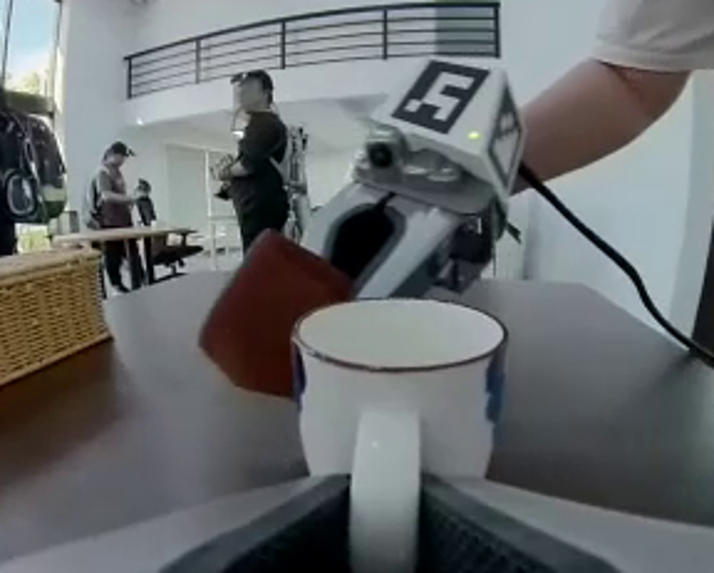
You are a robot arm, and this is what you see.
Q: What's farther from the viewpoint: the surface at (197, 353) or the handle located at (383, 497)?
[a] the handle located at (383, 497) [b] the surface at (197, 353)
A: [b]
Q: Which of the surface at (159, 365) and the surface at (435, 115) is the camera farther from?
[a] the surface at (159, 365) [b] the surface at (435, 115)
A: [a]
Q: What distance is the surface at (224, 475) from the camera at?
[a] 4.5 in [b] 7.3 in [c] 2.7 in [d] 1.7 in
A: [b]
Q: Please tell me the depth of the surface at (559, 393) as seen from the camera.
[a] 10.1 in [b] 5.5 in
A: [a]
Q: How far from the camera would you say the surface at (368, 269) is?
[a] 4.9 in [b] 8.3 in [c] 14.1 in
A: [b]
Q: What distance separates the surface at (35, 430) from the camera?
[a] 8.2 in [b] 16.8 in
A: [a]
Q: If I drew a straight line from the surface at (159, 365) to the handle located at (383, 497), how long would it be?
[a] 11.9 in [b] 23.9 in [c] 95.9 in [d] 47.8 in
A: [a]
